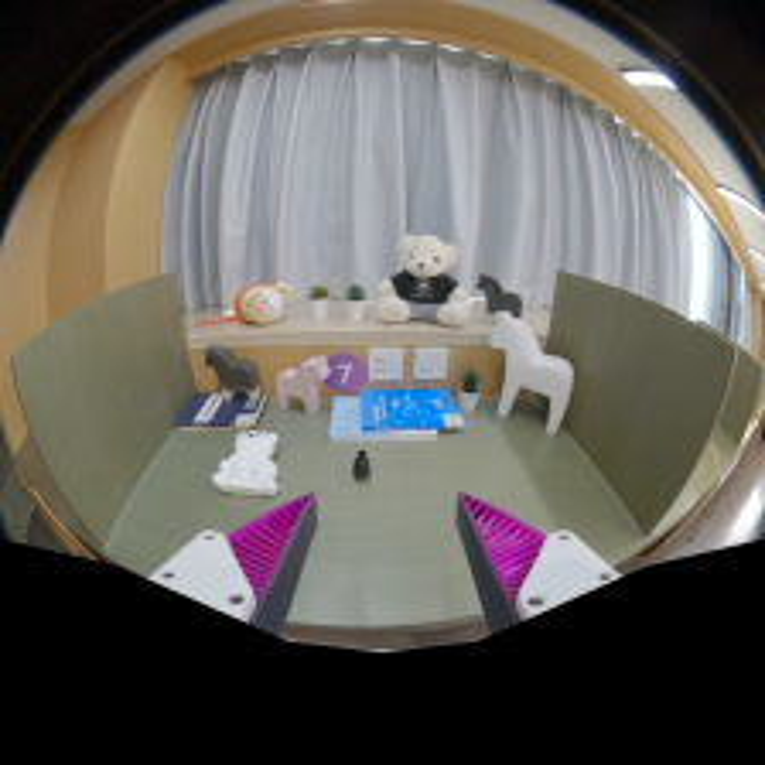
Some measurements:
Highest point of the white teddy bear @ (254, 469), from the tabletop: 6.1 centimeters
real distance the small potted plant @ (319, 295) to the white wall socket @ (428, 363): 36.6 centimeters
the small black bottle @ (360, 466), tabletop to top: 4.7 centimeters
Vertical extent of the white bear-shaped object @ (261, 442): 6.4 centimeters
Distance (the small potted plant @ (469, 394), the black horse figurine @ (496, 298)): 28.7 centimeters
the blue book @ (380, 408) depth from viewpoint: 73.3 centimeters
